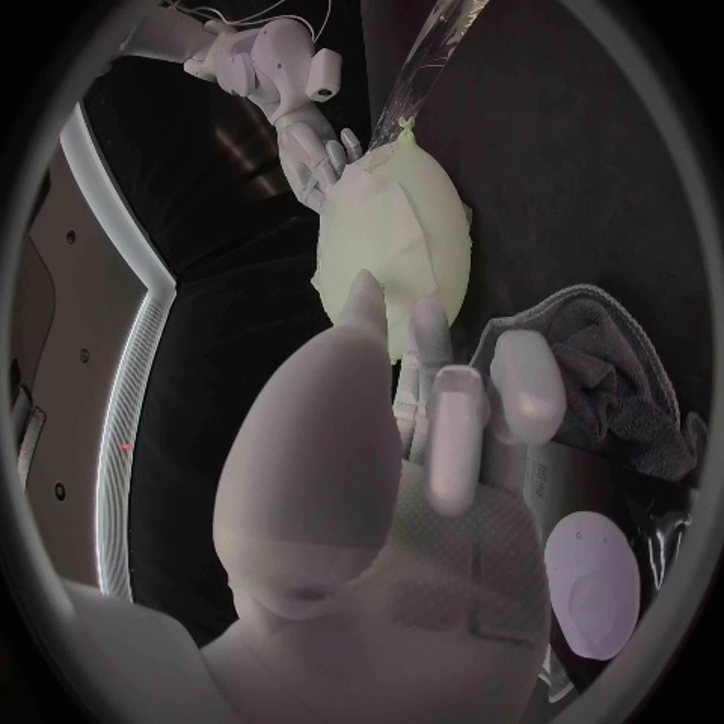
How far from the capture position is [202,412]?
2.417ft

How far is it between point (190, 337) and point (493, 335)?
1.338 m

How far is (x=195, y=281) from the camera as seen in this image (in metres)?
1.087

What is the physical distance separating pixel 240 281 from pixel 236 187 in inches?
16.81

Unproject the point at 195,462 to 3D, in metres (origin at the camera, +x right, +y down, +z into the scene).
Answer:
(-0.721, 0.332, 0.653)

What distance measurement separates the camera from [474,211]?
153 mm

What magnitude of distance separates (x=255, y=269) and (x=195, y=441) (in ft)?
2.576

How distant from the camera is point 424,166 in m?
0.123

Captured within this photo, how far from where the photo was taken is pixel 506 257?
0.432 ft

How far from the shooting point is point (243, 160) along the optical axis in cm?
72.5

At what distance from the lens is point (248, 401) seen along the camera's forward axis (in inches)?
29.03

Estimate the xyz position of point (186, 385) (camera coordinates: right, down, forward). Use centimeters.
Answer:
(-90.3, 8.6, 79.6)

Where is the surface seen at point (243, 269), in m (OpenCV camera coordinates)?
(-0.728, -0.450, 1.044)

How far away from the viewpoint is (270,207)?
97.2 cm

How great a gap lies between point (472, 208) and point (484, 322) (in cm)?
8.7

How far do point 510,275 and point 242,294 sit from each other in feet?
3.833

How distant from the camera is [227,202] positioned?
0.861m
